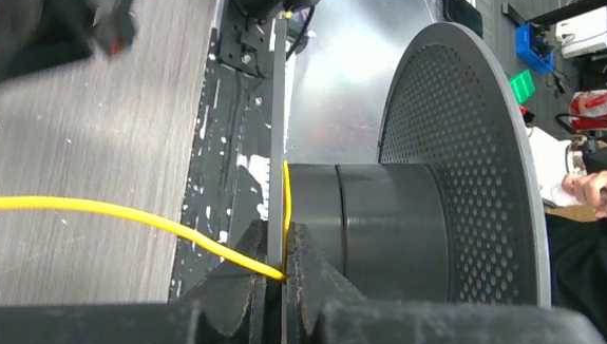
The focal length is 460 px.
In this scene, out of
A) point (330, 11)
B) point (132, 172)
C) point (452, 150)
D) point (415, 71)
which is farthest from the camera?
point (330, 11)

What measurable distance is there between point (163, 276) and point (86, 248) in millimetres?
85

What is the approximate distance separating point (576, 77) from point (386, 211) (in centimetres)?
413.1

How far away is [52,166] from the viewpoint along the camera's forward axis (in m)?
0.42

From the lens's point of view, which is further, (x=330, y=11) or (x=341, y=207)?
(x=330, y=11)

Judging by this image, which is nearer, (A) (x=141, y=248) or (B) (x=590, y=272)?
(A) (x=141, y=248)

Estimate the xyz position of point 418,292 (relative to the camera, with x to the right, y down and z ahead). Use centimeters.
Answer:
(4.0, 4.2, 16.0)

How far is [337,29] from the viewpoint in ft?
2.31

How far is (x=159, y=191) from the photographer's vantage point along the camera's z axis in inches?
19.16

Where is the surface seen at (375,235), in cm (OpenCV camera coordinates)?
(2.5, 2.2, 16.1)

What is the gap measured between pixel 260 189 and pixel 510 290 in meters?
0.46

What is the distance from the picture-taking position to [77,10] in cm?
20.7

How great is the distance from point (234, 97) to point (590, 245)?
0.83m

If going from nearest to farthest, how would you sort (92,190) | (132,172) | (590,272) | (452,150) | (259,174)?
(452,150), (92,190), (132,172), (259,174), (590,272)

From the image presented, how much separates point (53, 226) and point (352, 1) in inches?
21.84

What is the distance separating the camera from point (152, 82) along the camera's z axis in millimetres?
496

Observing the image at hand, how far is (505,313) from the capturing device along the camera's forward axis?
0.03 metres

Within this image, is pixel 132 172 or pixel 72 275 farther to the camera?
pixel 132 172

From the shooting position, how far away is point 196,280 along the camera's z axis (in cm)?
50.0

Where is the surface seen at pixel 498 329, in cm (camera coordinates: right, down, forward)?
(1.4, 1.1, 3.3)

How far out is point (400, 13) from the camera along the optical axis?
821 mm

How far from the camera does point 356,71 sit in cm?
72.1

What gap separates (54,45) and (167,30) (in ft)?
0.97
